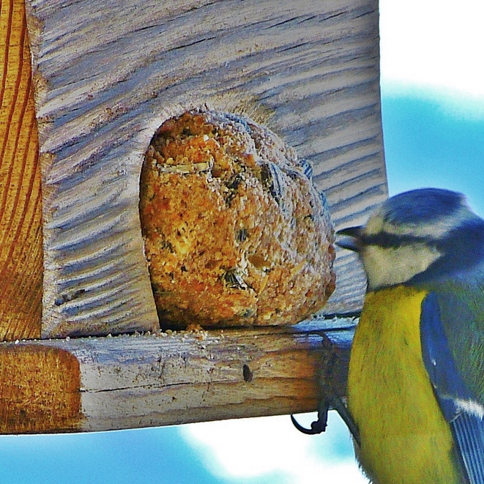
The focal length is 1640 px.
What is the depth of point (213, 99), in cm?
36.4
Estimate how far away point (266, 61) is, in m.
0.383
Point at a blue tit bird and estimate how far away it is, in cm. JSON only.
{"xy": [448, 403], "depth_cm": 35.5}
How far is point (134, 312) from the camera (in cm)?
33.6
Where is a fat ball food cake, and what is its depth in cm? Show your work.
Location: (232, 225)
Edge pixels: (183, 115), (277, 324)
Span in pixels = sqrt((277 - 183)^2 + (324 - 115)^2) = 229 px
Real span ≈ 4.8 cm
Depth = focal length * real span / span in pixels = 1640 * 4.8 / 229 = 34.4 cm
